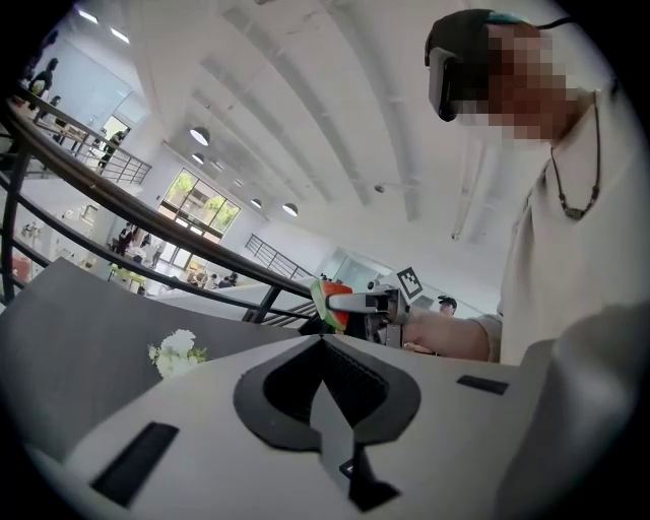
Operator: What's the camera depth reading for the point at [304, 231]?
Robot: 5.53 m.
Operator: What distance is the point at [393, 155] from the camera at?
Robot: 2.11 m.
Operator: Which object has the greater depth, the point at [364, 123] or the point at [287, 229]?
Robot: The point at [287, 229].
